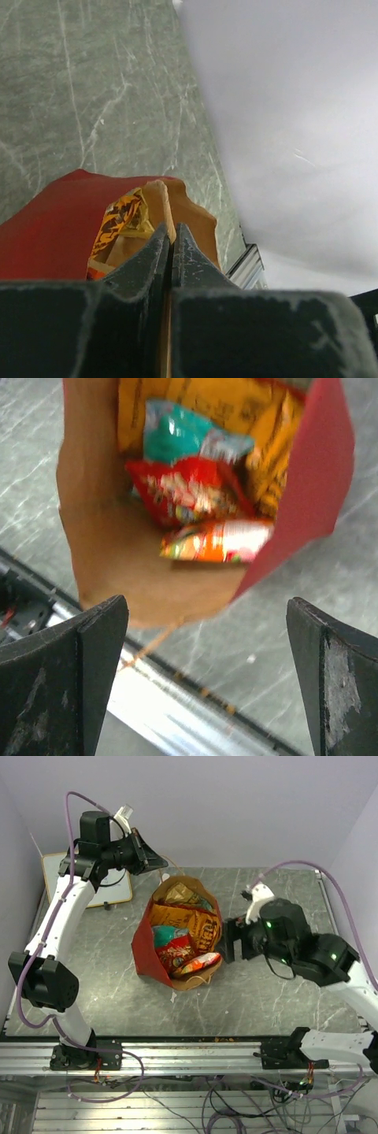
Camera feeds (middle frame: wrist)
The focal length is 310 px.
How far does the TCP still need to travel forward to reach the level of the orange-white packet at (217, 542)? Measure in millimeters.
about 159 mm

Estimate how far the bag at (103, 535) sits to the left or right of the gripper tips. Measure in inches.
left by 4.9 in

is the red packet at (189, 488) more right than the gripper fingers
no

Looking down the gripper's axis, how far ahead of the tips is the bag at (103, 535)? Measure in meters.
about 0.159 m

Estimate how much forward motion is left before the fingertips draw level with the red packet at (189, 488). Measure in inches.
about 8.1 in

